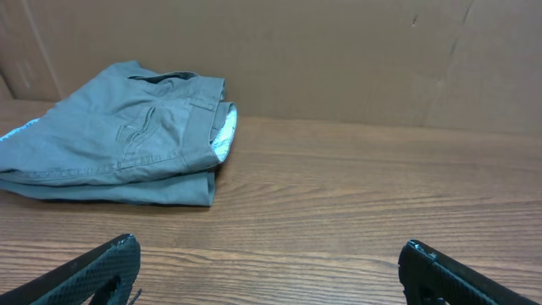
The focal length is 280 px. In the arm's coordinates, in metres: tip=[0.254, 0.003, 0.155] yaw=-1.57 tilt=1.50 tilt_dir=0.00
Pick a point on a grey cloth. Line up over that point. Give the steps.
Grey cloth: pixel (115, 147)
Going straight down, the gripper lands: below the picture
Gap right in the picture ≈ -0.181 m
Gap up in the picture ≈ 0.223 m
Picture right, in the arm's axes = (cos(yaw), sin(yaw)) = (cos(-1.57), sin(-1.57)) = (0.001, -1.000)
Picture up, in the arm's axes = (-sin(yaw), cos(yaw)) = (1.000, 0.001)
Move = gap right × picture right + gap up × picture up = -0.181 × (0.001, -1.000) + 0.223 × (1.000, 0.001) = (0.223, 0.181) m
New position = tip + move = (0.254, 0.003) + (0.223, 0.181) = (0.477, 0.184) m
Distance to move = √(0.223² + 0.181²) = 0.287 m
Already lined up (within 0.02 m)? 0.287 ≥ 0.02, so no
